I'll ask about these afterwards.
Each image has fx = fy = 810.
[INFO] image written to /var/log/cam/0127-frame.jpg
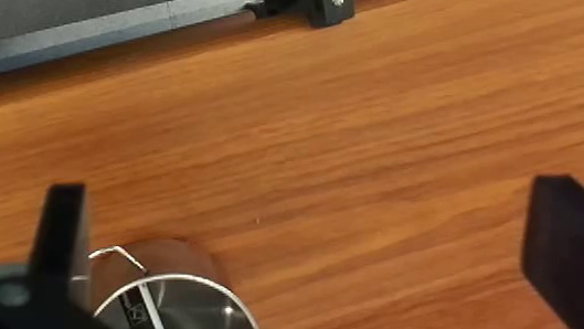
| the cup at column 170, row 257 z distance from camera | 42.5 cm. |
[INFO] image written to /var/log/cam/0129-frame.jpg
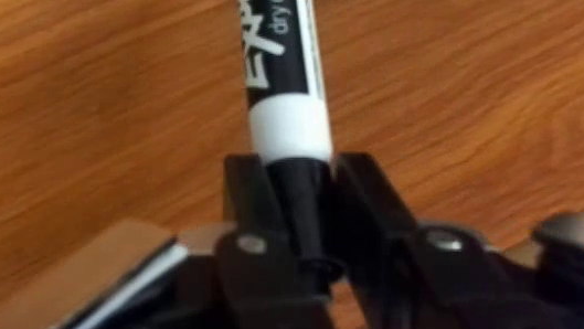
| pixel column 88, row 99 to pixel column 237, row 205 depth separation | 12.6 cm. |
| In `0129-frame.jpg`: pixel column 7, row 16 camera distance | 25.0 cm. |
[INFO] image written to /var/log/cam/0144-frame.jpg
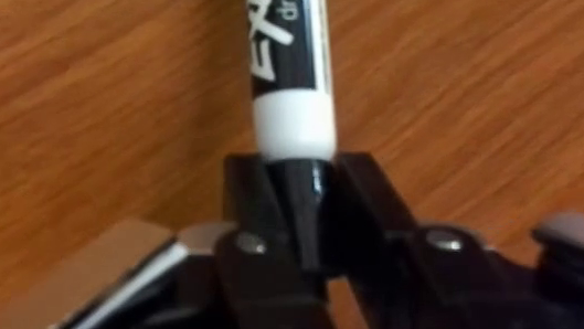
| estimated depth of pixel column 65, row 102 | 19.2 cm. |
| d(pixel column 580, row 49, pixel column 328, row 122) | 11.2 cm. |
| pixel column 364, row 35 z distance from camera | 22.0 cm. |
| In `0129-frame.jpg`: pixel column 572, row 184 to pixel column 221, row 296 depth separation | 25.3 cm. |
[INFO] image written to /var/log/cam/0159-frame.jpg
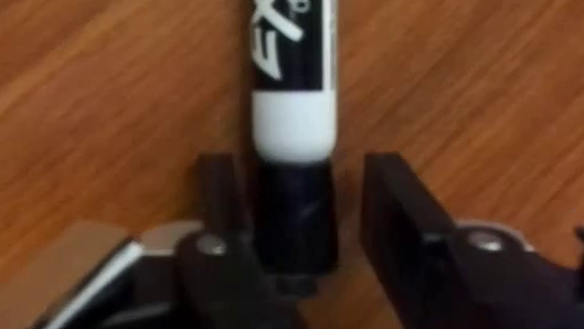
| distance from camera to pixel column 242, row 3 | 16.9 cm. |
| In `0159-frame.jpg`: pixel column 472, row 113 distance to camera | 18.8 cm. |
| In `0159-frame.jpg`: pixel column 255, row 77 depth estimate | 16.4 cm. |
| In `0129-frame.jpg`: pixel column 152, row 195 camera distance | 28.8 cm. |
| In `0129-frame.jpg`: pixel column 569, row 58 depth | 34.7 cm. |
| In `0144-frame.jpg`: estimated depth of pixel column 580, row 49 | 24.7 cm. |
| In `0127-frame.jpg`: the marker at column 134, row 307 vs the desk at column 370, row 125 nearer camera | The marker. |
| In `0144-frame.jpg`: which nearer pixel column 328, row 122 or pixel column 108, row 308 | Pixel column 108, row 308. |
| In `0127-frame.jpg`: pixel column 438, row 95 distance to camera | 48.6 cm. |
